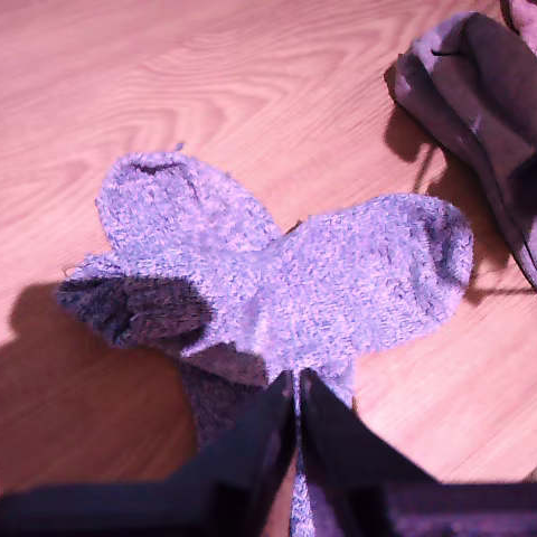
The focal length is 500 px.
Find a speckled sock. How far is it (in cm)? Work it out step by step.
Location: (203, 282)
Edge pixels: (70, 276), (414, 337)
Apparent size = sqrt((414 - 70)**2 + (337 - 276)**2) = 349 px
True size ~ 18.4 cm
Distance from the camera = focal length * true size / apparent size = 500 * 18.4 / 349 = 26.4 cm
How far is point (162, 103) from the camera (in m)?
0.312
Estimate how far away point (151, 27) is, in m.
0.329
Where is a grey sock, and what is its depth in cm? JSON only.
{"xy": [471, 81], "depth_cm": 31.2}
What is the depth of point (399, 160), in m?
0.332
